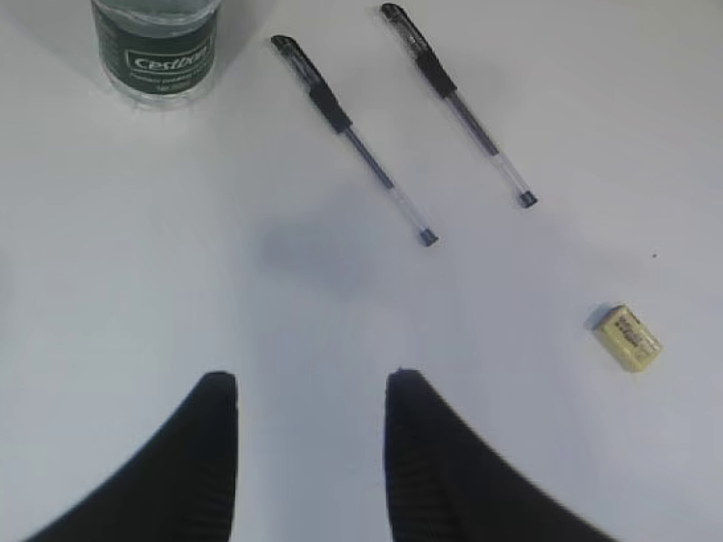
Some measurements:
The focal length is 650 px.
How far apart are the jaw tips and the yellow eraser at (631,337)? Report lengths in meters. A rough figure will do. approx. 0.31 m
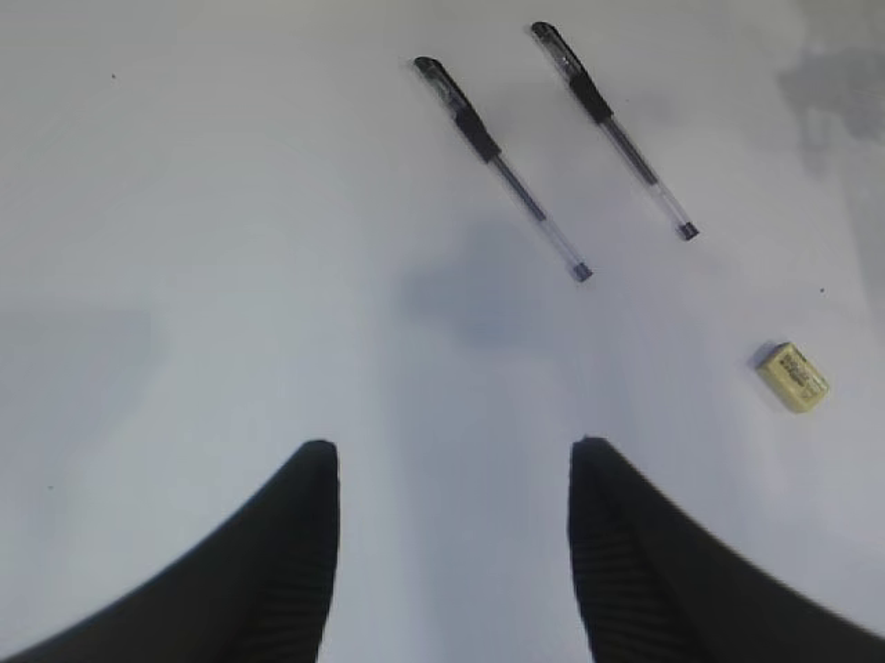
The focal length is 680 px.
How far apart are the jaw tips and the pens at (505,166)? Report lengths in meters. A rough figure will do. approx. 0.28 m
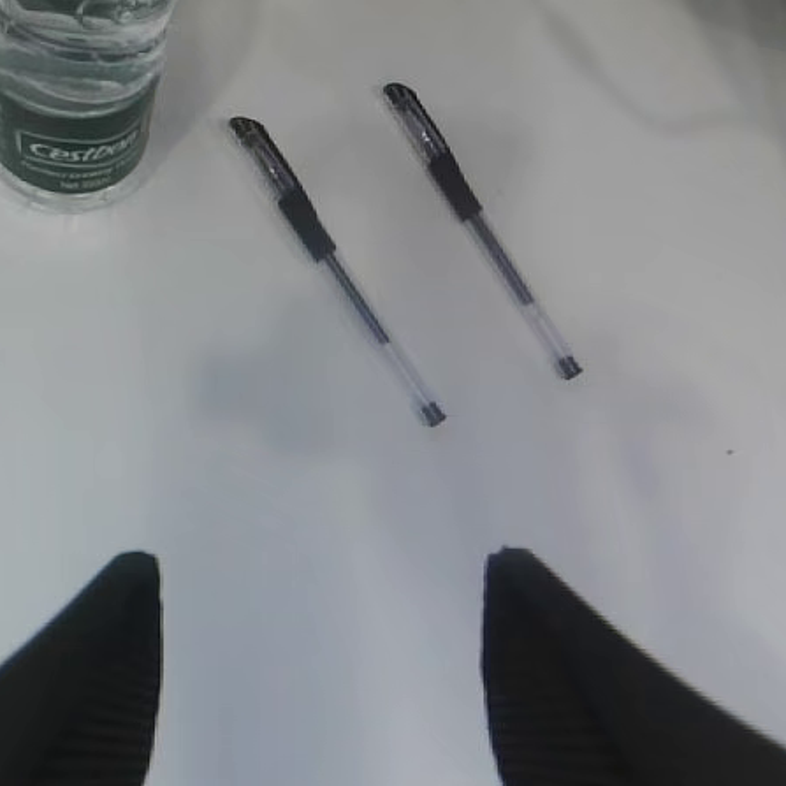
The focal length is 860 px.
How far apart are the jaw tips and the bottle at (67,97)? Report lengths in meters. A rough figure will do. approx. 0.19 m
